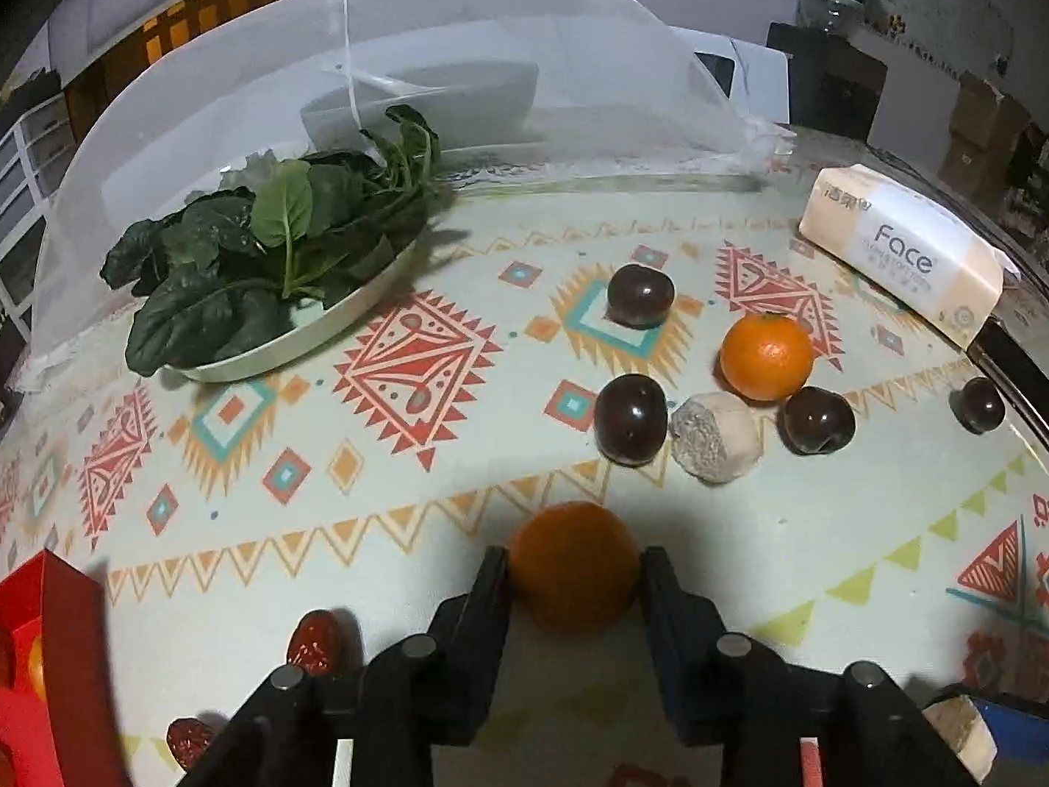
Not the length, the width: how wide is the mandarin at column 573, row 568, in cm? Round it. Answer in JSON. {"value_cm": 3}
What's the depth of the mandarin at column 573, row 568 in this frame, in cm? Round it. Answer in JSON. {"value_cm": 11}
